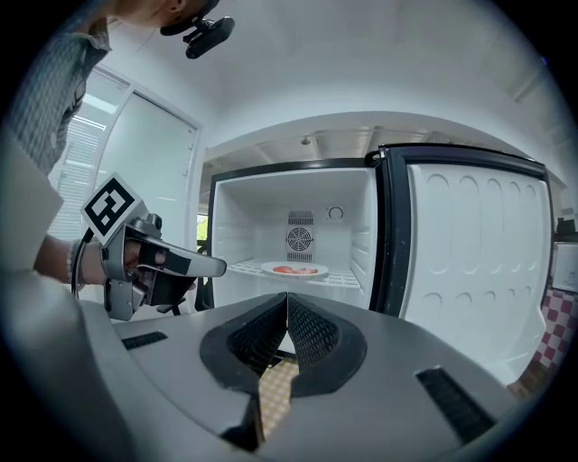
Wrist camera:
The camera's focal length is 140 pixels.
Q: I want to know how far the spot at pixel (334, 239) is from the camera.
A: 17.2in
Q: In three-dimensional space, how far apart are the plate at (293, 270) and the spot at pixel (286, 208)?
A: 9.2in
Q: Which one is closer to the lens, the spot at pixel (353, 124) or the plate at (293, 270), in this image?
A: The plate at (293, 270)
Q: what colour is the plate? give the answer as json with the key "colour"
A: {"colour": "white"}
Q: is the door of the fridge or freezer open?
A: yes, the door is swung wide open to the right.
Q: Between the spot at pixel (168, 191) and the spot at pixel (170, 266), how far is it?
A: 59.6in
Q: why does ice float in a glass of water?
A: ice floats because it's less dense than liquid water.
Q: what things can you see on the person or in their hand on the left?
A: there's a checked shirt, some dark gear on their head, and a hand-held gripper with a black and white square marker.
